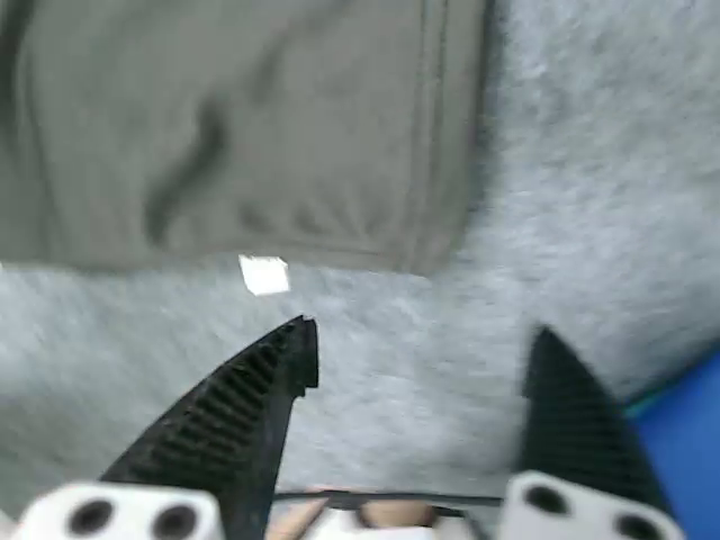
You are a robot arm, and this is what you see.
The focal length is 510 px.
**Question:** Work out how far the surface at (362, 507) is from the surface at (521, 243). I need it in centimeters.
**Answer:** 15.0

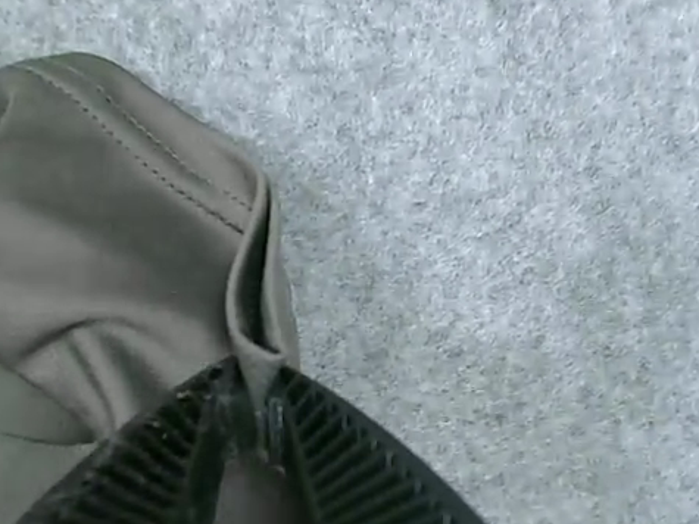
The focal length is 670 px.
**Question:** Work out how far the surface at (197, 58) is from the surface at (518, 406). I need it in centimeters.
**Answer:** 13.6

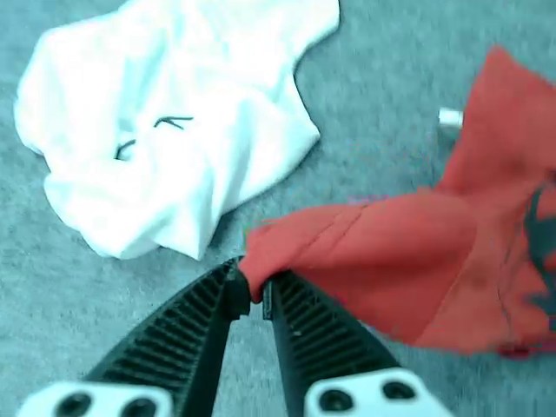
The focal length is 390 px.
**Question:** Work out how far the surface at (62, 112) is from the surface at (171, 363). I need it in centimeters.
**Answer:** 30.0

